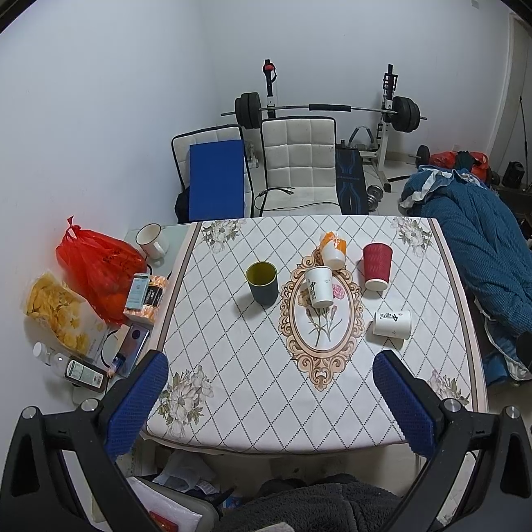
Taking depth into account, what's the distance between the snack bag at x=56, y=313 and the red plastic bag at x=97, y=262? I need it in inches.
7.6 inches
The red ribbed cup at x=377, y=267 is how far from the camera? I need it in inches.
24.1 inches
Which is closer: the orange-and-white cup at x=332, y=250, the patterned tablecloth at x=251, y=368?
The patterned tablecloth
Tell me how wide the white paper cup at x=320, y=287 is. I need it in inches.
2.5 inches
